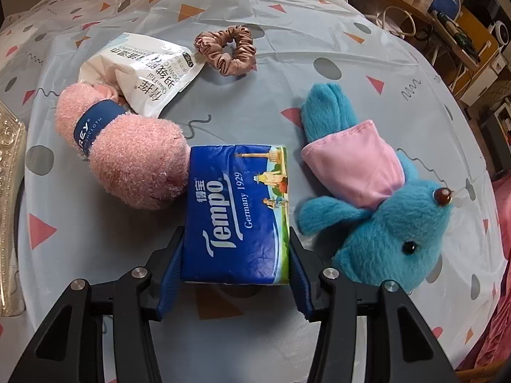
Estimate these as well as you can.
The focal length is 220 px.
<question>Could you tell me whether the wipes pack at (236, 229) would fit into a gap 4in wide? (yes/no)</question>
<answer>yes</answer>
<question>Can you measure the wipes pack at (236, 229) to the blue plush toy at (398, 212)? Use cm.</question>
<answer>7.6cm</answer>
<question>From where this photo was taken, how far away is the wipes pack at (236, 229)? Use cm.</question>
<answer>9.7cm</answer>
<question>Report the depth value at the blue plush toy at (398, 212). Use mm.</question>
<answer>76mm</answer>
